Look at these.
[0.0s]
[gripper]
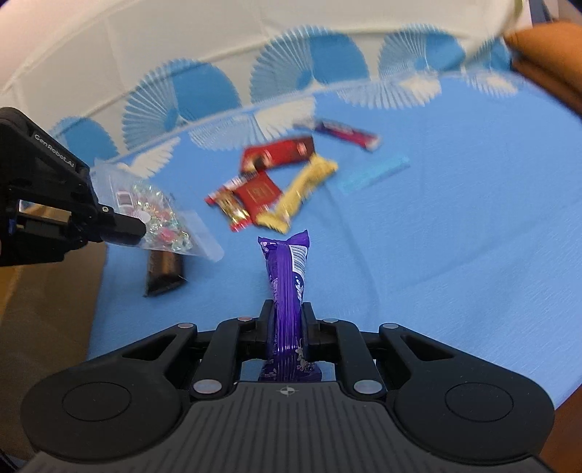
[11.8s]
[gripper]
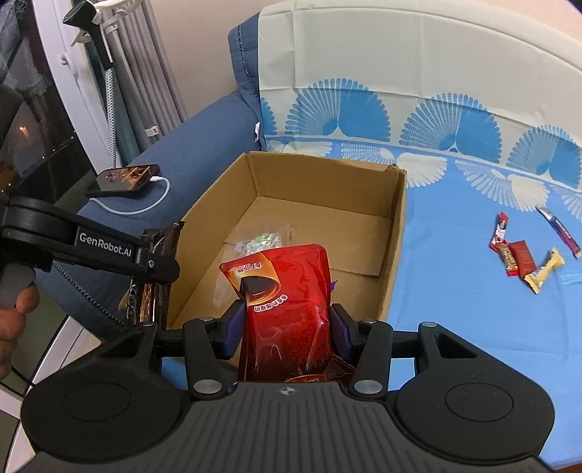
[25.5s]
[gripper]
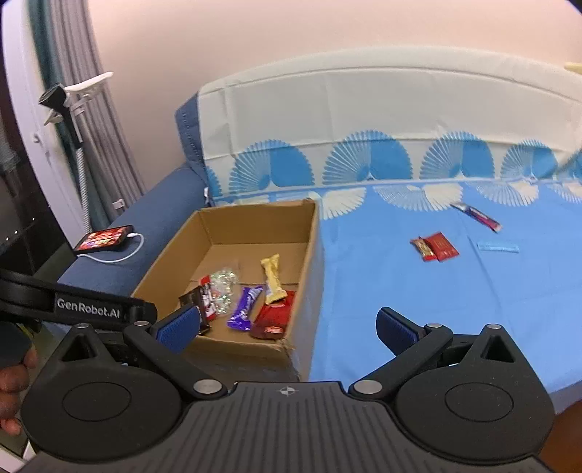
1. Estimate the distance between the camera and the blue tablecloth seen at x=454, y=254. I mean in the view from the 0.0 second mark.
Relative to the camera, the blue tablecloth seen at x=454, y=254 sits at a depth of 0.224 m.
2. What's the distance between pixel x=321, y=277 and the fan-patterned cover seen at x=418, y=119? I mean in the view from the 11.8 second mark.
The distance of pixel x=321, y=277 from the fan-patterned cover seen at x=418, y=119 is about 0.576 m.
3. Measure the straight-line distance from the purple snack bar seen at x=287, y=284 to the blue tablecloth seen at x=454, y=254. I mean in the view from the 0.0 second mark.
distance from the purple snack bar seen at x=287, y=284 to the blue tablecloth seen at x=454, y=254 is roughly 0.180 m
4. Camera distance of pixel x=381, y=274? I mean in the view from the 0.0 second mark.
Along the camera's viewing axis, pixel x=381, y=274 is 0.233 m out.
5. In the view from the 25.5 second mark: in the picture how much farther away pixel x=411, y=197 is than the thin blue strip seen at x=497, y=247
The depth of pixel x=411, y=197 exceeds that of the thin blue strip seen at x=497, y=247 by 0.231 m.
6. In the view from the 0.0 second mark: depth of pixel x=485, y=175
From the lens, pixel x=485, y=175 is about 0.275 m away.
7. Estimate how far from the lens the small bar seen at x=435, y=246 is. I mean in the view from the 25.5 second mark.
From where the picture was taken, the small bar seen at x=435, y=246 is about 0.520 m away.
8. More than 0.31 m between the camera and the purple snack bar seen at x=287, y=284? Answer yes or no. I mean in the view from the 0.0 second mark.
no
